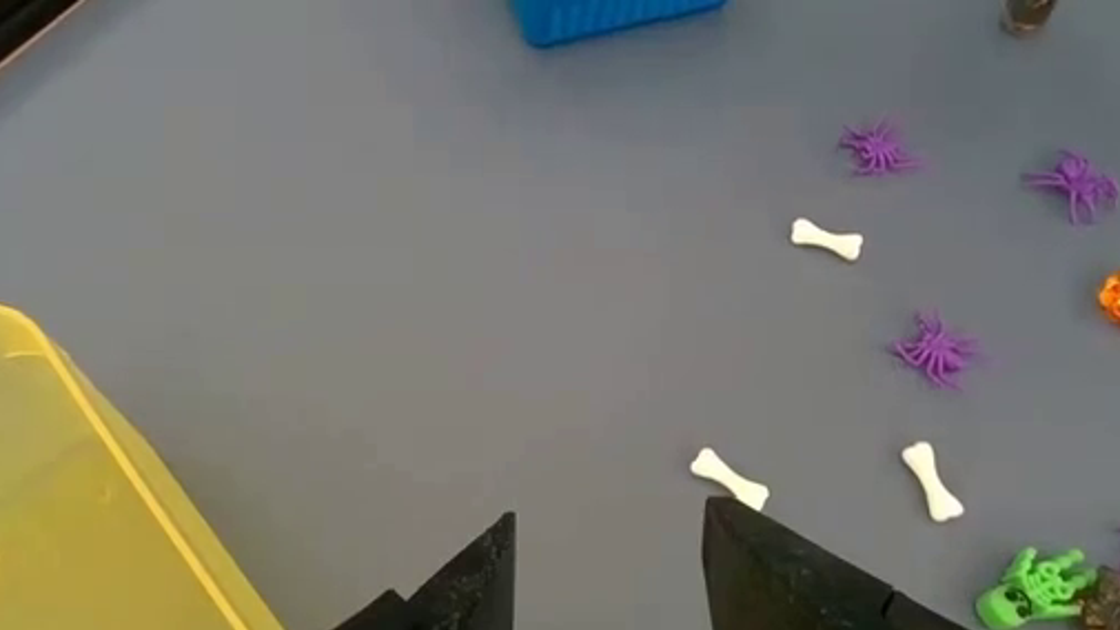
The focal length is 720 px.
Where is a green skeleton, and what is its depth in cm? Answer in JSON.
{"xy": [1034, 595], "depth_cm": 20.7}
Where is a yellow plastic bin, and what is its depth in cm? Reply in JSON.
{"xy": [18, 551], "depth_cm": 21.5}
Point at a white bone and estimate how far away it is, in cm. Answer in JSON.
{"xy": [708, 466], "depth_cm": 22.7}
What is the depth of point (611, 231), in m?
0.262
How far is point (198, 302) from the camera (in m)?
0.249
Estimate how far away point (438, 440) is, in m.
0.232
